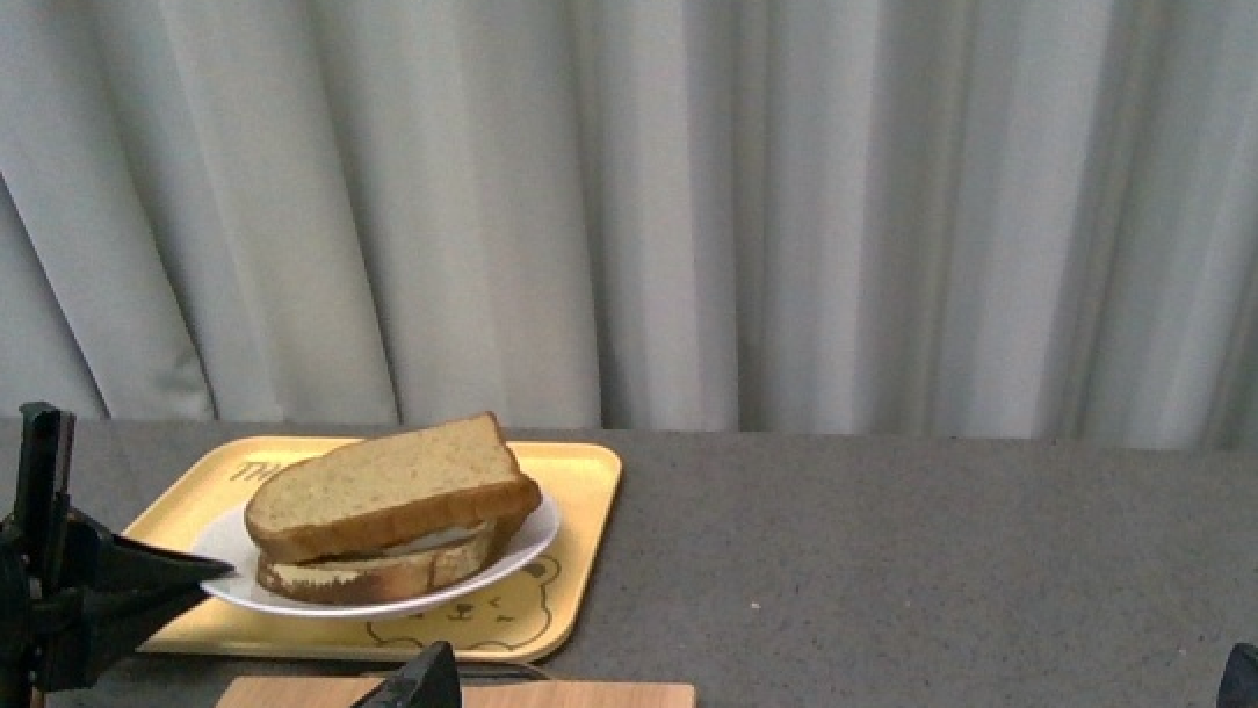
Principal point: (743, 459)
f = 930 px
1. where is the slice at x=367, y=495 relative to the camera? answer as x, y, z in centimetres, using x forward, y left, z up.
[50.0, 20.4, -2.0]
